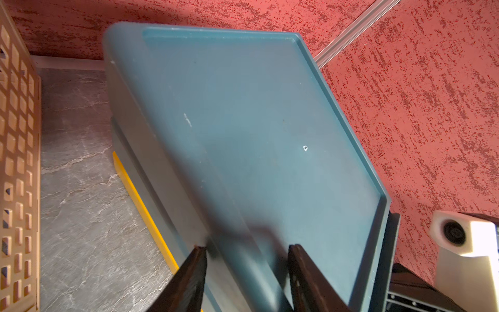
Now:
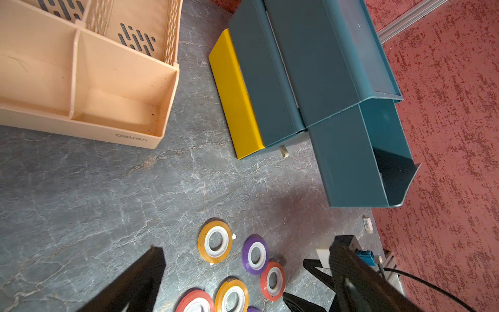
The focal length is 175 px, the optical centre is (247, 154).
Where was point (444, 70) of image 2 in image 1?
[431, 68]
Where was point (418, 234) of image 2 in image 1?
[423, 250]
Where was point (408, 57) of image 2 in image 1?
[387, 54]
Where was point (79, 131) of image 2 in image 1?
out of view
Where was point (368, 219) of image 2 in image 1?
hidden
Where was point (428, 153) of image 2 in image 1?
[423, 165]
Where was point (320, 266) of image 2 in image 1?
out of view
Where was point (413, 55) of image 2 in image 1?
[393, 51]
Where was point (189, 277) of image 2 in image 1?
out of view
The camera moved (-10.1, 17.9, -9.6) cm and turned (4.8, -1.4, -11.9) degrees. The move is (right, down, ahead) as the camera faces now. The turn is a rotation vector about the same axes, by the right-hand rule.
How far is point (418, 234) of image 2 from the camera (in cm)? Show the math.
Same point in image 1: (423, 250)
Lens distortion: small, but non-square pixels can throw off triangulation
Depth ≈ 60.1 cm
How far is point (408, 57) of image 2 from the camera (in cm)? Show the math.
Same point in image 1: (387, 54)
Lens distortion: small, but non-square pixels can throw off triangulation
Depth ≈ 61.1 cm
